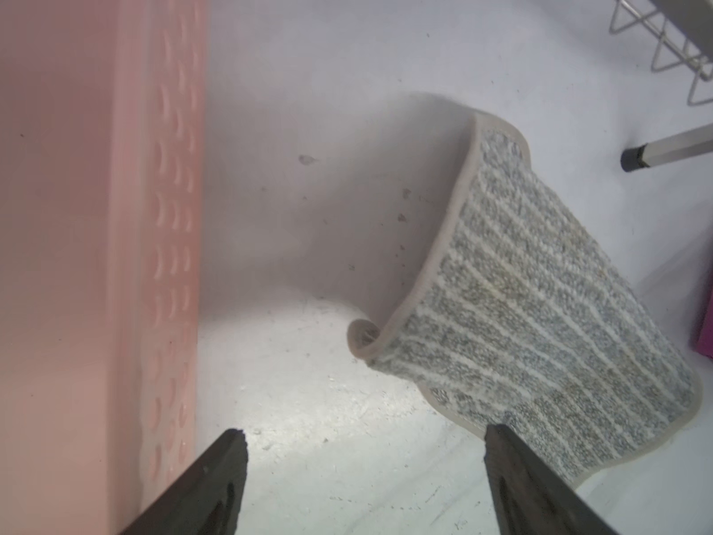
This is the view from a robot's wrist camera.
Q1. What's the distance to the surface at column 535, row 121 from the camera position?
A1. 19 cm

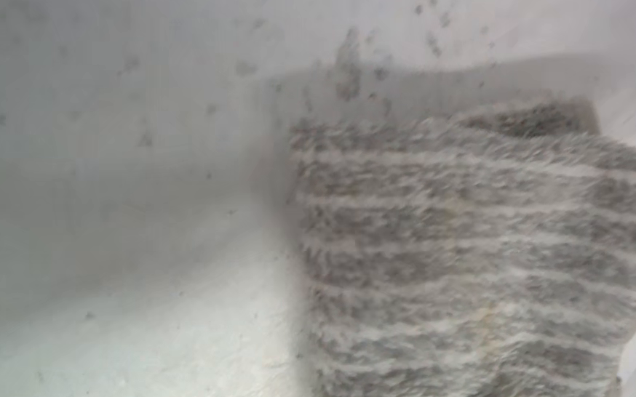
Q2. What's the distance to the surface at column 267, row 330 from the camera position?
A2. 16 cm

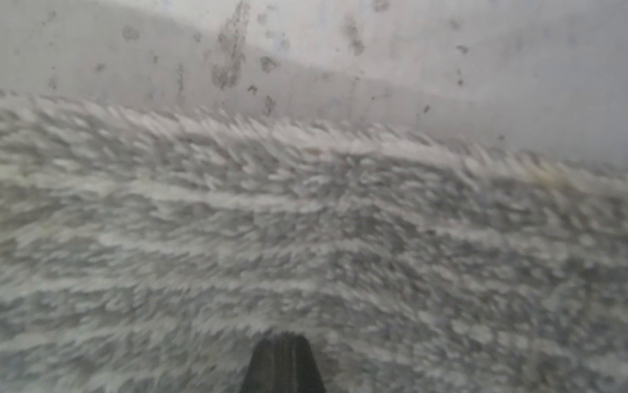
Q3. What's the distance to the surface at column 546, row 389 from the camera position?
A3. 9 cm

